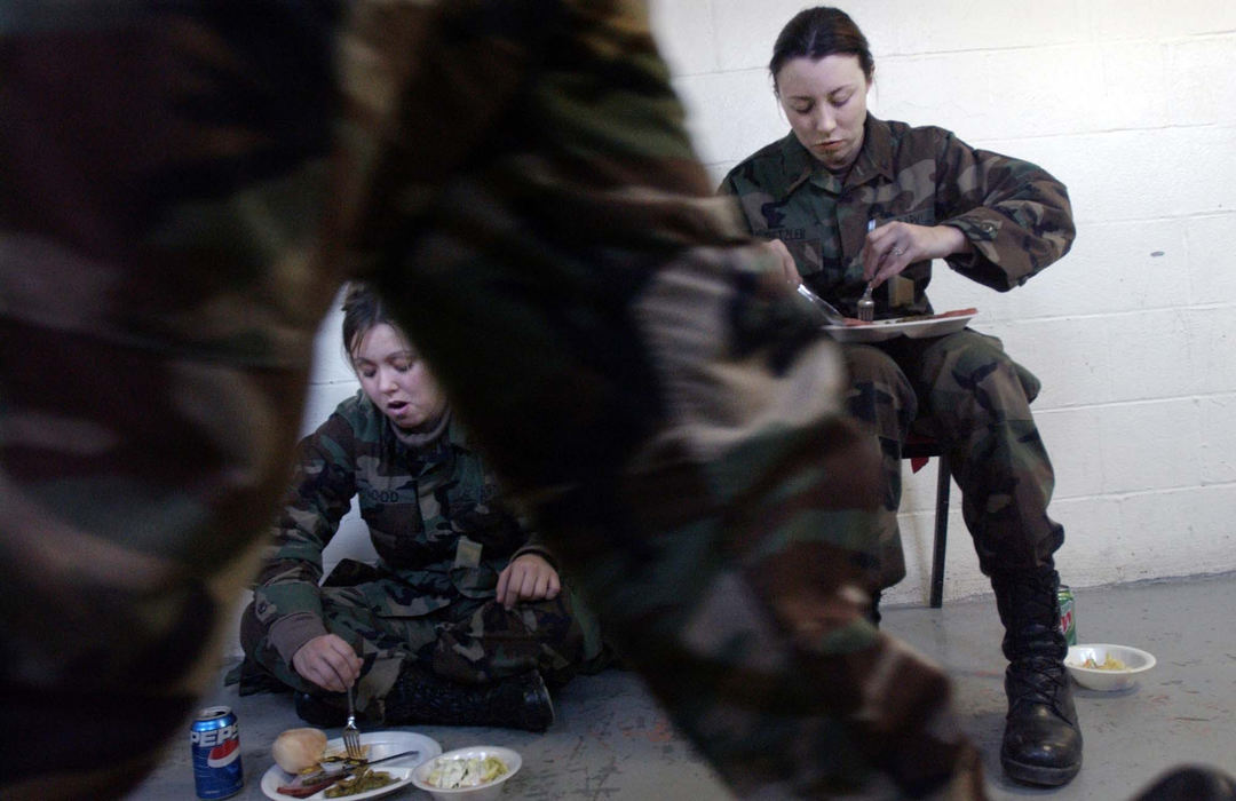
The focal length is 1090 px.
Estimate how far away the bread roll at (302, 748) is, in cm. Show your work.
Edge pixels: (271, 749), (327, 749)
Actual span ≈ 9.1 cm
Span in pixels = 327 - 271 = 56 px
Distance = focal length * actual span / span in pixels = 1090 * 9.1 / 56 = 177.1 cm
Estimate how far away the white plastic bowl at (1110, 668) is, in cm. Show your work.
Edge pixels: (1064, 662), (1156, 662)
Actual span ≈ 16.4 cm
Span in pixels = 1156 - 1064 = 92 px
Distance = focal length * actual span / span in pixels = 1090 * 16.4 / 92 = 194.3 cm
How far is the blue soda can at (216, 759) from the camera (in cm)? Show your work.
Edge pixels: (211, 707), (222, 800)
Actual span ≈ 15.4 cm
Span in pixels = sqrt((222 - 211)^2 + (800 - 707)^2) = 94 px
Distance = focal length * actual span / span in pixels = 1090 * 15.4 / 94 = 178.6 cm
